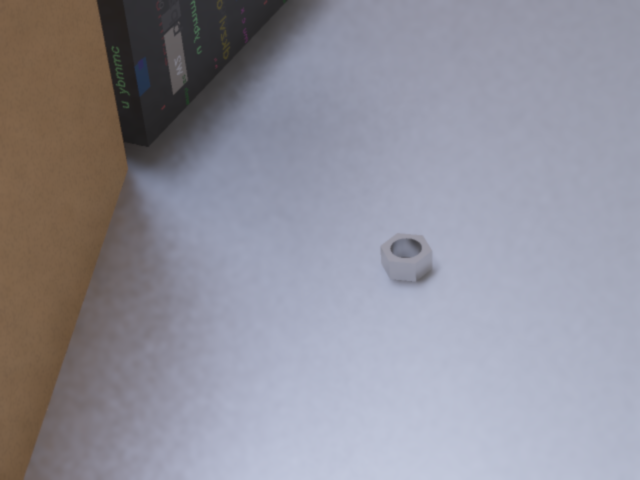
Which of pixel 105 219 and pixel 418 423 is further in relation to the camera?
pixel 105 219

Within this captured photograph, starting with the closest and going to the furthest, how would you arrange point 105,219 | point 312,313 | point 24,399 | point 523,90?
point 24,399
point 312,313
point 105,219
point 523,90

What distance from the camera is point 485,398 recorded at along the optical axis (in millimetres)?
343

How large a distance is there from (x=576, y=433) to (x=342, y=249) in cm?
9.5

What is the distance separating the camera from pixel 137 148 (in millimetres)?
442

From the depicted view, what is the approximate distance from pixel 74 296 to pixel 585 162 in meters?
0.161

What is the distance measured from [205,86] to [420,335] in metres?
0.147

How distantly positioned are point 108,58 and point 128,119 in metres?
0.022

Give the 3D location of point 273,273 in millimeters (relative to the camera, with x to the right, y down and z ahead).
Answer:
(-13, 10, 387)

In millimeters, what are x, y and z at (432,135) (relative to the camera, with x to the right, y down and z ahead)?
(36, -34, 437)

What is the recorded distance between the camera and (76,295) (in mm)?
376

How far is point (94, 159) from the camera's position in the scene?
0.394 m

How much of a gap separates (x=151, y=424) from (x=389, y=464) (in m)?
0.062

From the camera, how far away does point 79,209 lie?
379 millimetres

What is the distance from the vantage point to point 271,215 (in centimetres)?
40.9

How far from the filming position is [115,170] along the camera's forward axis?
41.8cm

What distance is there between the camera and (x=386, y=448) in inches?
13.05

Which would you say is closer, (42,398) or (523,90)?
(42,398)

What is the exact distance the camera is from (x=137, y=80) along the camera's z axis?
42.5 cm

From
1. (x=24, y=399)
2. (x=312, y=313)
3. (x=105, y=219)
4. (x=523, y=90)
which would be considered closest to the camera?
(x=24, y=399)

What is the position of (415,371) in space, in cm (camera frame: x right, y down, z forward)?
(2.5, 3.4, 35.2)

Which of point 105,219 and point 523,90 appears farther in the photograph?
point 523,90

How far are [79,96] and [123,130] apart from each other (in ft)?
0.205
